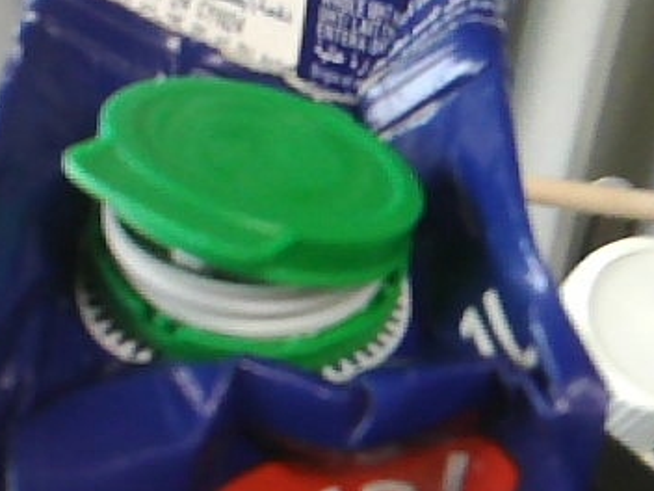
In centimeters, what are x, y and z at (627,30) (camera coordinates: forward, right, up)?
(55.4, 18.2, 13.1)

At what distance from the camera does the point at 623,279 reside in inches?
15.22

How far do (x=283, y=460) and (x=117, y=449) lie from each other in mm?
14

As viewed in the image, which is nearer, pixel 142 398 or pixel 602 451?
pixel 142 398

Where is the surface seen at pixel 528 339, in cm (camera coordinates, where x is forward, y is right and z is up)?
(7.1, 1.6, -0.7)

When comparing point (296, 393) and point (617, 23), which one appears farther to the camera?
point (617, 23)

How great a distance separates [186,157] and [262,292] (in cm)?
1.4

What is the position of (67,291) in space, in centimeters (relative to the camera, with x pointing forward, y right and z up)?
(7.6, -2.2, -0.4)

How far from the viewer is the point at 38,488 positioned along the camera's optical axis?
6.3cm

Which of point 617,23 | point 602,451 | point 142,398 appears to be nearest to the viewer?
point 142,398

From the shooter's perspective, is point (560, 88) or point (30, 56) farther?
point (560, 88)

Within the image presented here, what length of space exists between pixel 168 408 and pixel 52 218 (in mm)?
22

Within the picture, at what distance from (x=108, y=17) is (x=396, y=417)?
0.177 ft

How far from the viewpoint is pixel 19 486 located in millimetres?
63

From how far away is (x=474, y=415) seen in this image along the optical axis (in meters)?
0.074

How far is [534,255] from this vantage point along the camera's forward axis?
7.3cm

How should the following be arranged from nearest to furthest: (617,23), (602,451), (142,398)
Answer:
(142,398) < (602,451) < (617,23)

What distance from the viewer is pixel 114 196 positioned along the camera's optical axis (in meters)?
0.072

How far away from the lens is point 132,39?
3.81 inches

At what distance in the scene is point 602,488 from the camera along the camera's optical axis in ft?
0.271

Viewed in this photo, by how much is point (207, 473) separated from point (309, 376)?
10 mm

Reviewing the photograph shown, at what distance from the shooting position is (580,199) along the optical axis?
17.15 inches
